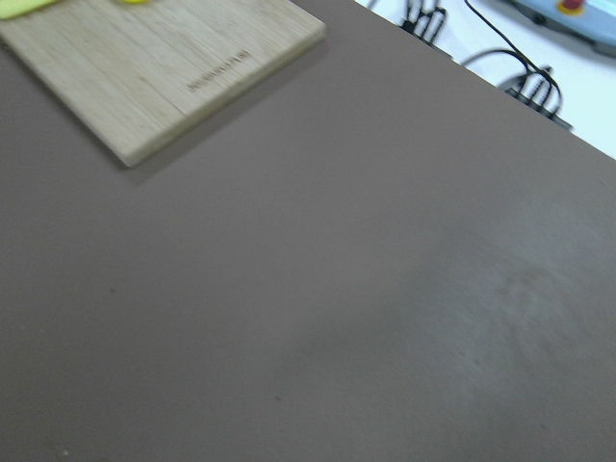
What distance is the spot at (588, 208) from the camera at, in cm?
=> The depth is 36.6 cm.
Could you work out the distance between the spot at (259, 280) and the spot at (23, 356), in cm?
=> Roughly 17.0 cm in a straight line.
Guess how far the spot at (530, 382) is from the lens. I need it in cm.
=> Roughly 30.2 cm.
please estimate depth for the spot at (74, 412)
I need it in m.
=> Somewhere near 0.291 m.
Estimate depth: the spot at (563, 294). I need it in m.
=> 0.331 m, roughly.
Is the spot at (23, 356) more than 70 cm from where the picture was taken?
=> no
